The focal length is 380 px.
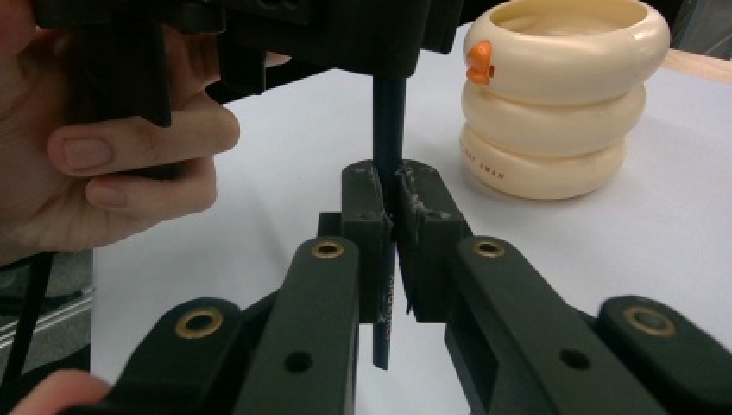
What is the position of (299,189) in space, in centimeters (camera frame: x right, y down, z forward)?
(-4.9, -1.4, 28.3)

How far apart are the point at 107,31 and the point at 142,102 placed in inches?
0.86

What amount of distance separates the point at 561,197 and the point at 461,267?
18.9 centimetres

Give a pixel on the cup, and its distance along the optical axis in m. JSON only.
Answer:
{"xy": [551, 102], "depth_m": 0.190}

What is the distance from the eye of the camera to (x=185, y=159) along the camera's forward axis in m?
0.154

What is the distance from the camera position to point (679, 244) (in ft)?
0.656

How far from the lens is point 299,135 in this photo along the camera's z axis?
1.128ft

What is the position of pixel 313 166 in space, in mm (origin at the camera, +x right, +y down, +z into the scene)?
(-41, -33, 302)

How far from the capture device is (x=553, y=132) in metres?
0.198

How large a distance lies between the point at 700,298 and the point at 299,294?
205 millimetres

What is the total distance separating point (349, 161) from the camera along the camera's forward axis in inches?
11.91

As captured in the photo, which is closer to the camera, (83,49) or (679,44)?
(83,49)

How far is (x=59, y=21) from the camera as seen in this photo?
0.324 feet

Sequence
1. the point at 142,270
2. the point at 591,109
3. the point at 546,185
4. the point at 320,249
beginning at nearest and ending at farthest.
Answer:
1. the point at 320,249
2. the point at 591,109
3. the point at 546,185
4. the point at 142,270

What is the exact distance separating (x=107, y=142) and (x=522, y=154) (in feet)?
0.660

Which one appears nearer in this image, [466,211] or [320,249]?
[320,249]

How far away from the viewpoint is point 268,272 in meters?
0.225

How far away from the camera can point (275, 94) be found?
41.8 cm
